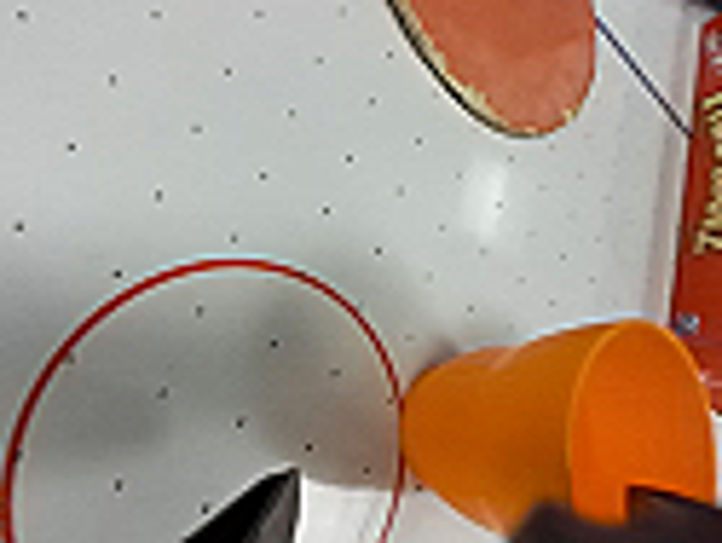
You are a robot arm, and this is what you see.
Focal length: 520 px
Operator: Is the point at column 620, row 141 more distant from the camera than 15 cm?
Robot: Yes
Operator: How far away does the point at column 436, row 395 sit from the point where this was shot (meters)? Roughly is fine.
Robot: 0.18 m or so.
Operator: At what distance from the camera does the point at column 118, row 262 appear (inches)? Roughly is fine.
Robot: 6 in or so.
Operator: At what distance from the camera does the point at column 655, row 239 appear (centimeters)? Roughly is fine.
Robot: The point at column 655, row 239 sits about 32 cm away.
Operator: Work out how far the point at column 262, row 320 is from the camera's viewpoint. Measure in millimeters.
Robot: The camera is 172 mm from the point at column 262, row 320.
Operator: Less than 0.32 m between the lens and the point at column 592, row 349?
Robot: Yes
